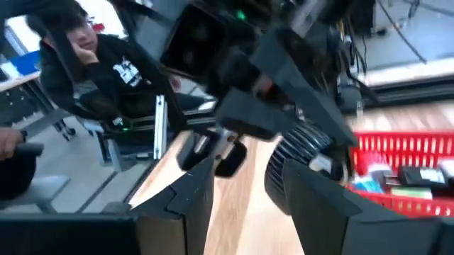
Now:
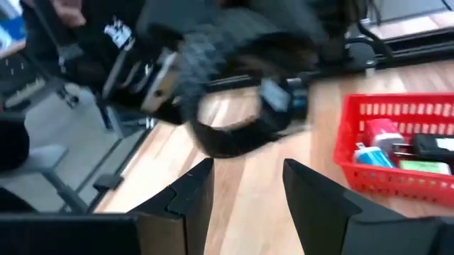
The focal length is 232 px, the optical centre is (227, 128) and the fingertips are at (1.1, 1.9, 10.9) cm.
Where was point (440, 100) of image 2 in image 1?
[421, 137]
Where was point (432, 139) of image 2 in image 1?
[416, 171]
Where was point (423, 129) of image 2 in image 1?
[408, 162]
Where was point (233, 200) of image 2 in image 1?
[240, 227]
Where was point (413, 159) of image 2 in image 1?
[402, 187]
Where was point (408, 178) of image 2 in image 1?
[398, 203]
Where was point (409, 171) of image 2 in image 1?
[399, 196]
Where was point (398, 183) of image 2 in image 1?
[390, 208]
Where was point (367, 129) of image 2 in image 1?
[361, 162]
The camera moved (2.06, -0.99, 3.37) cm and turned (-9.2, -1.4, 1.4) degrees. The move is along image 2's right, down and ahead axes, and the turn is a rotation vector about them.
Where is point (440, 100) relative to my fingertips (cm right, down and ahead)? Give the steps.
Same point in image 1: (421, 137)
Lens distortion: small
Without the rotation = (421, 137) rotated by (9.2, 1.4, -1.4) degrees = (432, 94)
Disparity in x = 432 - 440 = -8 px, too small to triangulate
Depth by eye ≈ 24.2 cm
Right of the camera ≈ 22.5 cm
Down from the camera ≈ -3.0 cm
Offset = (right, down, depth) - fingertips = (22.5, -3.0, 24.2) - (1.1, 1.9, 10.9) = (21.4, -4.9, 13.3) cm
Between the fingers? no
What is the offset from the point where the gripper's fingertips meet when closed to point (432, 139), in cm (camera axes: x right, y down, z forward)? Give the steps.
Same point in image 1: (416, 171)
Lens distortion: small, but the point shifts too little to triangulate reliably
Depth by eye ≈ 22.7 cm
Right of the camera ≈ 20.3 cm
Down from the camera ≈ 1.0 cm
Offset = (right, down, depth) - fingertips = (20.3, 1.0, 22.7) - (1.1, 1.9, 10.9) = (19.2, -0.9, 11.8) cm
Between the fingers? no
